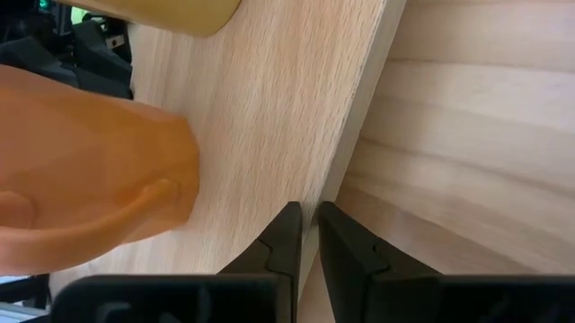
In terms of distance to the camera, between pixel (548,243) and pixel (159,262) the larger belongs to pixel (159,262).
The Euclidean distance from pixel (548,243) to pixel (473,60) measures 70 mm.
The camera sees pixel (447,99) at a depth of 116 mm.
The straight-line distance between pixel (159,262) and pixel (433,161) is 174 mm.
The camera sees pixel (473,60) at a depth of 110 mm.
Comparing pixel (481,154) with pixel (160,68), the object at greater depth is pixel (160,68).
